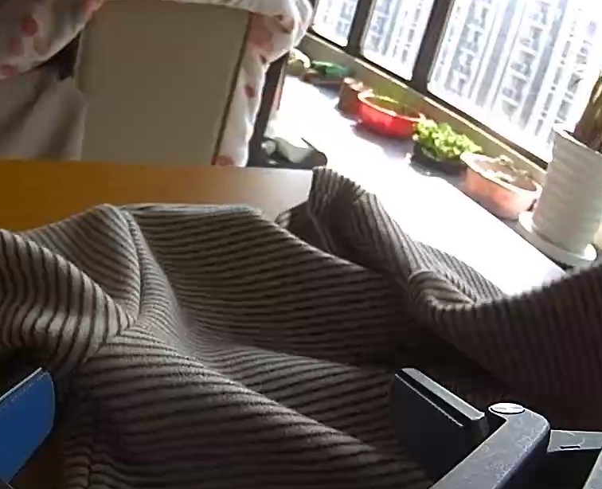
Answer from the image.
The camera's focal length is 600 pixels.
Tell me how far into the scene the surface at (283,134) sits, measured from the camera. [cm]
198.5 cm
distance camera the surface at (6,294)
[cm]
14.0 cm
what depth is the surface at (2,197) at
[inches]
11.8 in
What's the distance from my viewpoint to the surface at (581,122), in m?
1.907 m
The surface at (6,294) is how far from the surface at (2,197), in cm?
18.7 cm
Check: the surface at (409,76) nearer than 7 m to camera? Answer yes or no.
yes
